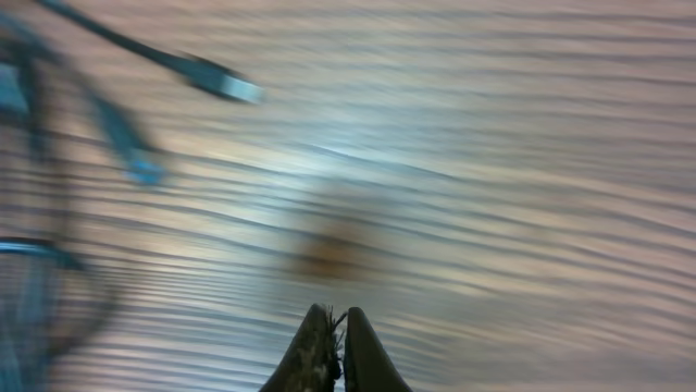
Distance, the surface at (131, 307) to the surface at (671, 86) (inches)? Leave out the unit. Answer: 9.6
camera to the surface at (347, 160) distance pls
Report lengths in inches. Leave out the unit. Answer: 5.8
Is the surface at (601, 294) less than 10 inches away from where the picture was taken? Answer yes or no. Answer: yes
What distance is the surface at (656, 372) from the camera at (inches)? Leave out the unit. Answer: 5.5
